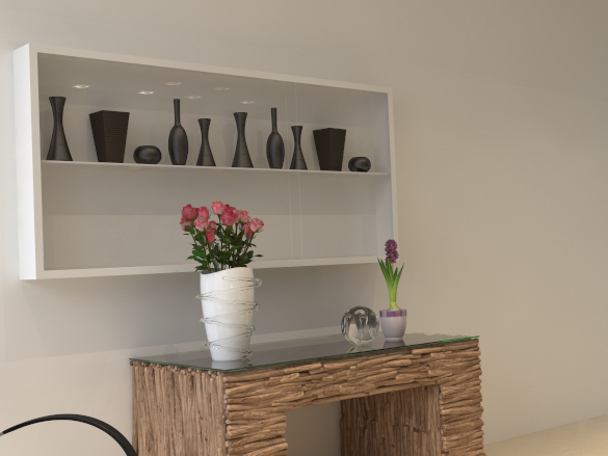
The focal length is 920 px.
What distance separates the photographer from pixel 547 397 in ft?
19.0

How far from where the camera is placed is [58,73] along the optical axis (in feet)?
12.4

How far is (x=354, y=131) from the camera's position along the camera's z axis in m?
4.69

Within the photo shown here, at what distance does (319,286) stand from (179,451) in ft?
4.23

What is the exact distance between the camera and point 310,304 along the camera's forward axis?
4679mm

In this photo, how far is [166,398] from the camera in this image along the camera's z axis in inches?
150

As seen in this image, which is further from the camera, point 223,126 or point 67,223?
point 223,126

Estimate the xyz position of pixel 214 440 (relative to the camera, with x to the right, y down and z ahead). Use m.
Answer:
(-0.33, 0.80, 3.53)

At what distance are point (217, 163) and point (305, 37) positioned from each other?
3.15ft

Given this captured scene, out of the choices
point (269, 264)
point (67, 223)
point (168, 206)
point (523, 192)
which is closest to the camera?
point (67, 223)

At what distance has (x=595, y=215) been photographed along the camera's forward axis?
6185mm

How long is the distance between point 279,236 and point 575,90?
2.79 metres

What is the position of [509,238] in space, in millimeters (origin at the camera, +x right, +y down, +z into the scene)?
(1275, 65, 5630)

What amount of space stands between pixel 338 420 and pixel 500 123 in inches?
84.0

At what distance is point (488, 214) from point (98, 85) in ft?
8.59

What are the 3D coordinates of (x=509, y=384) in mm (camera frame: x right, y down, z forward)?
(1261, 964, 5567)

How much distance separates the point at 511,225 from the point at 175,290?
7.77ft

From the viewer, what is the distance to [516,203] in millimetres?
5685

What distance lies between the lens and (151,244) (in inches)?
156

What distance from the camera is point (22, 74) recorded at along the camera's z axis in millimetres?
3761

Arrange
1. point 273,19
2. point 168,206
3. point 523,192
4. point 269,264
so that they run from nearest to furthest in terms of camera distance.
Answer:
point 168,206 < point 269,264 < point 273,19 < point 523,192

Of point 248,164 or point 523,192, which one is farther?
point 523,192

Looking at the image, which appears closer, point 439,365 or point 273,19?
point 439,365
